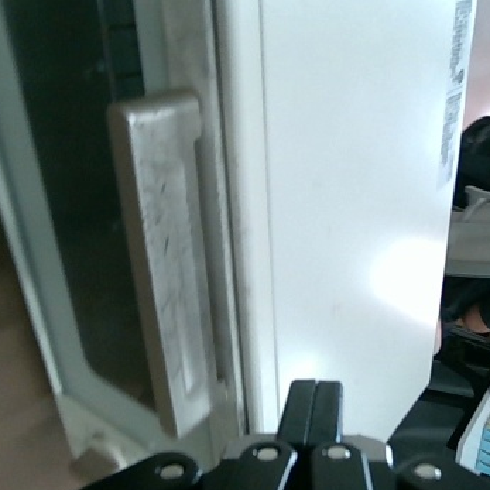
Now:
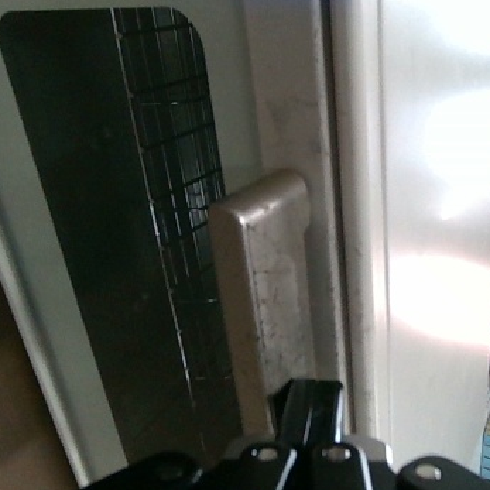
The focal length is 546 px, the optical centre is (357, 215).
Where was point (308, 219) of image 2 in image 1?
[199, 132]
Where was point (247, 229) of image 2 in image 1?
[135, 125]
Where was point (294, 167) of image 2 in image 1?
[191, 87]
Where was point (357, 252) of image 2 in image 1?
[237, 165]
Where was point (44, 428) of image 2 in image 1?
[24, 319]
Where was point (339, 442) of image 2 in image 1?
on the gripper
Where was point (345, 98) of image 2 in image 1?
[226, 30]
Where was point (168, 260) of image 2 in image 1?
hidden
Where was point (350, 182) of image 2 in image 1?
[231, 104]
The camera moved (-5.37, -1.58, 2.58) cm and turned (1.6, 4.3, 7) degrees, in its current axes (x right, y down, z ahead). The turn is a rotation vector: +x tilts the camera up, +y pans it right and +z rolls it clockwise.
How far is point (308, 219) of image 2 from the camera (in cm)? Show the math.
Same point in image 1: (199, 132)
Lens distortion: small
Corrected for the turn = (199, 132) rotated by (-1.6, -4.3, -7) degrees = (146, 168)
Disparity in x = 146 − 308 = -162 px
Pixels from centre = 146 − 357 = -211 px
Depth = (focal length × move right − pixels from centre × move ahead) ÷ disparity = (546 × (-5.37) − (-211) × 2.58) ÷ (-162) = (-2932.02 − (-544.38)) ÷ (-162) = -2387.64 ÷ (-162) = 14.7 cm
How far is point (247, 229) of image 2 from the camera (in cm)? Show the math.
Same point in image 1: (135, 125)
Lens distortion: small
Corrected for the turn = (135, 125) rotated by (-1.6, -4.3, -7) degrees = (78, 169)
Disparity in x = 78 − 247 = -169 px
Pixels from centre = 78 − 357 = -279 px
Depth = (focal length × move right − pixels from centre × move ahead) ÷ disparity = (546 × (-5.37) − (-279) × 2.58) ÷ (-169) = (-2932.02 − (-719.82)) ÷ (-169) = -2212.2 ÷ (-169) = 13.1 cm
